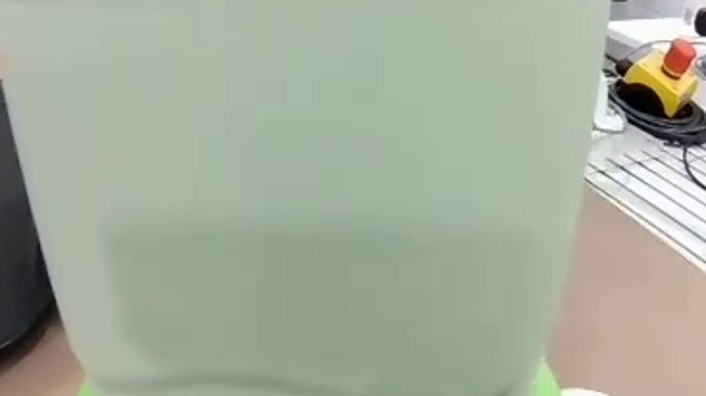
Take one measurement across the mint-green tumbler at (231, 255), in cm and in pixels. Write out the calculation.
Physical size ≈ 6.2 cm
Endpoints: (47, 258), (568, 250)
Size in pixels = sqrt((568 - 47)^2 + (258 - 250)^2) = 521 px
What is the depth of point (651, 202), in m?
0.664
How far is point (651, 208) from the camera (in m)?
0.655
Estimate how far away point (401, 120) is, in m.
0.062
